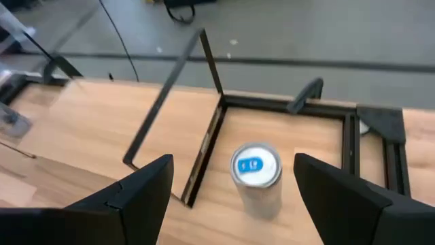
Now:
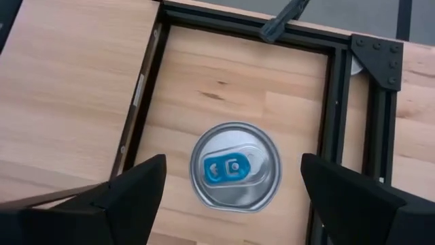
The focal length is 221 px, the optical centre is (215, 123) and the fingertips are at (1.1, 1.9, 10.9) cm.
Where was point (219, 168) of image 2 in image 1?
[246, 164]
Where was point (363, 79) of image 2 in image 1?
[376, 138]
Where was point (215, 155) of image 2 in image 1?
[246, 158]
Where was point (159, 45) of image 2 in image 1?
[220, 119]
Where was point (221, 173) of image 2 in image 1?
[247, 167]
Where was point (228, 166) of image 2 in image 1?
[251, 163]
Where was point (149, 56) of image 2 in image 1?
[213, 124]
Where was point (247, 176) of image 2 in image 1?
[262, 169]
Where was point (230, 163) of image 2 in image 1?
[252, 162]
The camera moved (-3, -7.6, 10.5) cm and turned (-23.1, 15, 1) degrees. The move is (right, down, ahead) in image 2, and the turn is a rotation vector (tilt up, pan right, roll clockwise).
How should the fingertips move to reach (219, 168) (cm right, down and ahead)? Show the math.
Same point in image 1: (246, 164)
Lens distortion: small
Without the rotation = (246, 164) rotated by (23.1, -15, -1) degrees = (187, 73)
Parallax in y = 73 - 168 = -95 px
Pixels from centre = 73 - 123 = -50 px
Depth = (focal length * move down - pixels from centre * move ahead) / parallax = (221 * (-7.6) - (-50) * 10.5) / (-95) = (-1679.6 - (-525)) / (-95) = -1154.6 / (-95) = 12.2 cm
Right of the camera = (x - centre x) * depth / focal length = (219 - 215) * 12.2 / 221 = 0.2 cm
Down from the camera = (y - centre y) * depth / focal length = (168 - 123) * 12.2 / 221 = 2.5 cm
From the fingertips = (right, down, depth) - fingertips = (0.2, 2.5, 12.2) - (1.1, 1.9, 10.9) = (-0.9, 0.6, 1.3) cm
Between the fingers? maybe
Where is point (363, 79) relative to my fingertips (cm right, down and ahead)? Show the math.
Same point in image 1: (376, 138)
Lens distortion: small
Without the rotation = (376, 138) rotated by (23.1, -15, -1) degrees = (305, 48)
Parallax in x = 305 - 363 = -58 px
Pixels from centre = 305 - 215 = 90 px
Depth = (focal length * move right - pixels from centre * move ahead) / parallax = (221 * (-3) - 90 * 10.5) / (-58) = (-663 - 945) / (-58) = -1608 / (-58) = 27.7 cm
Right of the camera: about 18.8 cm
Down from the camera: about -5.5 cm
From the fingertips = (right, down, depth) - fingertips = (18.8, -5.5, 27.7) - (1.1, 1.9, 10.9) = (17.7, -7.4, 16.8) cm
Between the fingers? no
